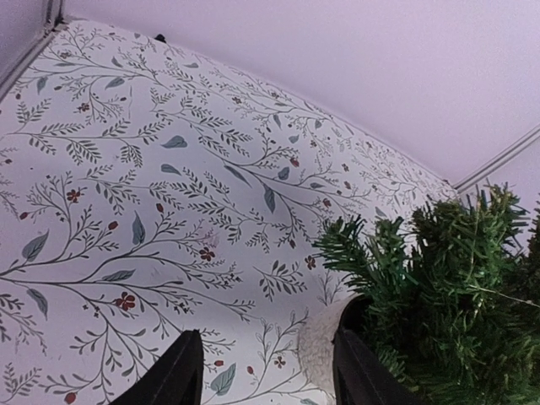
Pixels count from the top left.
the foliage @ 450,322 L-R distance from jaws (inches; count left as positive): -3.9
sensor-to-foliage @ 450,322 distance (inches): 4.9
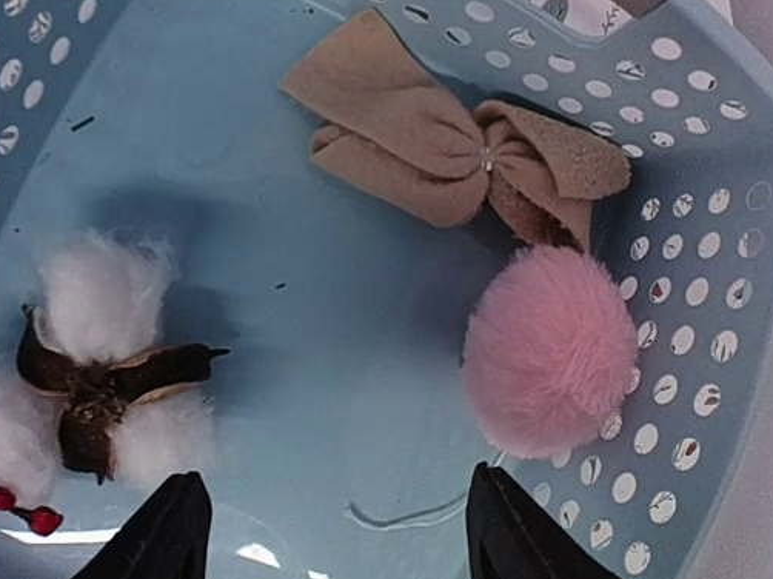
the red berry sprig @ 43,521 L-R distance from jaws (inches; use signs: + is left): +3.1
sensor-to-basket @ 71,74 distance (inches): 5.8
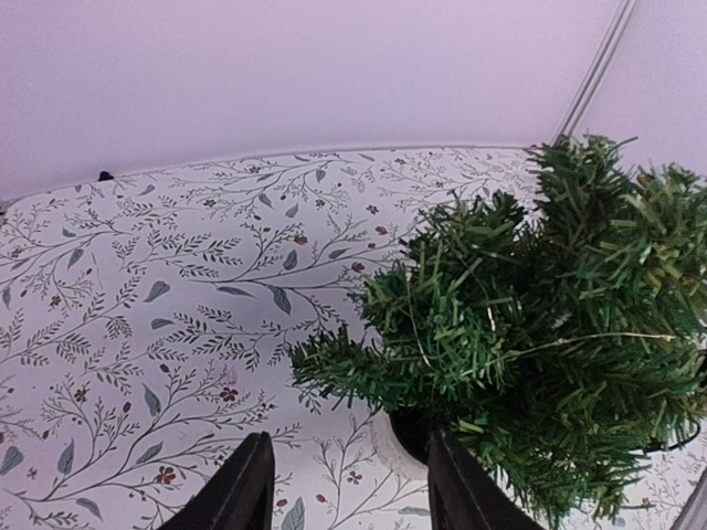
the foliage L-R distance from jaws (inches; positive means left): -3.2
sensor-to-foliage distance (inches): 5.8
